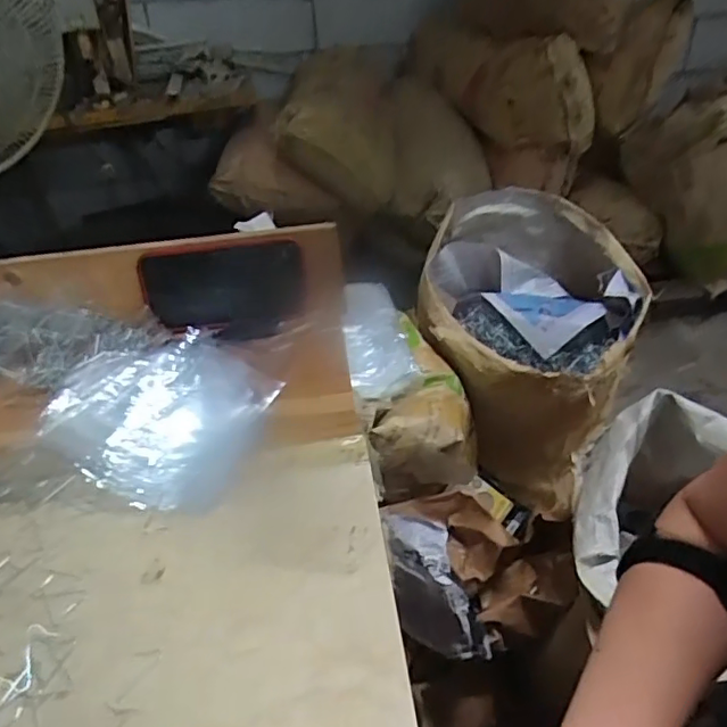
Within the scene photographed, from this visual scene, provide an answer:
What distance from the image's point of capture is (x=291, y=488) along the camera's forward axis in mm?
459

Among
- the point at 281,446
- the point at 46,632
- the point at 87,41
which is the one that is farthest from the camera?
the point at 87,41

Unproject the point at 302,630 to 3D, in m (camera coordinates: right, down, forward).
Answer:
(-0.035, 0.153, 0.366)

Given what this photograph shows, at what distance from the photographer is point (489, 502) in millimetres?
822

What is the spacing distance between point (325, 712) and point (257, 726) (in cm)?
3.5

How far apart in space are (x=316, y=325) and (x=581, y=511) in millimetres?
323

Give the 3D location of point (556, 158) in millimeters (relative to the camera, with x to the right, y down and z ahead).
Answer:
(528, -559, 1742)

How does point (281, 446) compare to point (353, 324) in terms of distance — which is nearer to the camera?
point (281, 446)

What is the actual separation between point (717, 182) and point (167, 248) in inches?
62.30

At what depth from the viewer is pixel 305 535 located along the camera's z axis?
16.80 inches

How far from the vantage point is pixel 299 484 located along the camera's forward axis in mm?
461

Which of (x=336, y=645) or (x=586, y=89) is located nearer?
(x=336, y=645)

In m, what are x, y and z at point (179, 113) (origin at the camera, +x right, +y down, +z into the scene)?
(-0.481, -0.653, 1.662)

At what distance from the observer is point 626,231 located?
1763 millimetres

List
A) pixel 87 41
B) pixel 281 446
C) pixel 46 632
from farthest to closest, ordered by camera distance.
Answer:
pixel 87 41 > pixel 281 446 > pixel 46 632

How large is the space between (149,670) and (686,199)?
1757 mm

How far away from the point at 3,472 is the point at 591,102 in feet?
5.434

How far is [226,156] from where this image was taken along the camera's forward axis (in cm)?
169.7

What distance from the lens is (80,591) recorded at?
392 mm

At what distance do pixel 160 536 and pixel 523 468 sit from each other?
665 mm

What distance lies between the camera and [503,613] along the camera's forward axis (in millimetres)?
708

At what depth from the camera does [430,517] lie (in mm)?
783

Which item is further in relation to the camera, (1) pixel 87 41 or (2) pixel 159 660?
(1) pixel 87 41
